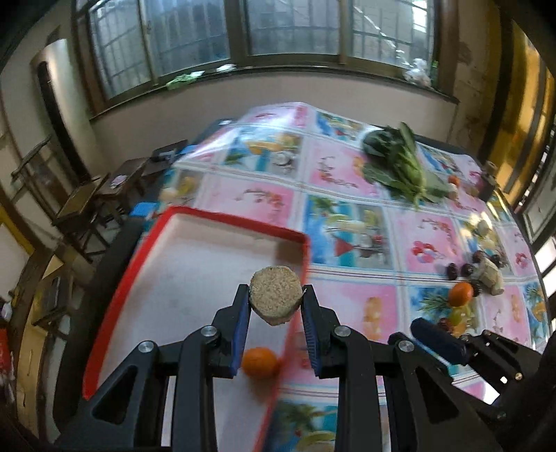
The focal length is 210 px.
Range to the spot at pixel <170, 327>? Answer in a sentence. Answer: In camera coordinates, the spot at pixel <170, 327> has a depth of 192mm.
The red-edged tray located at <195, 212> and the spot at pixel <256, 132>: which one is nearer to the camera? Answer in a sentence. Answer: Comparing the red-edged tray located at <195, 212> and the spot at pixel <256, 132>, the smaller distance from the camera belongs to the red-edged tray located at <195, 212>.
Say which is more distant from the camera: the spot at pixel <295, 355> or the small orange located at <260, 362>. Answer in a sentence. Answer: In this photo, of the spot at pixel <295, 355> and the small orange located at <260, 362>, the more distant one is the spot at pixel <295, 355>.
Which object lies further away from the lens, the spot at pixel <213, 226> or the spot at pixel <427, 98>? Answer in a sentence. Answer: Given the spot at pixel <213, 226> and the spot at pixel <427, 98>, the farther one from the lens is the spot at pixel <427, 98>.
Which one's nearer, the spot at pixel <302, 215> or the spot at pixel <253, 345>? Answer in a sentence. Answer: Measured from the camera, the closer of the spot at pixel <302, 215> and the spot at pixel <253, 345> is the spot at pixel <253, 345>.
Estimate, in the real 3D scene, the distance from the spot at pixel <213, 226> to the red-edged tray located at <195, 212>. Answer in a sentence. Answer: The 3D distance between the spot at pixel <213, 226> and the red-edged tray located at <195, 212> comes to 30mm.
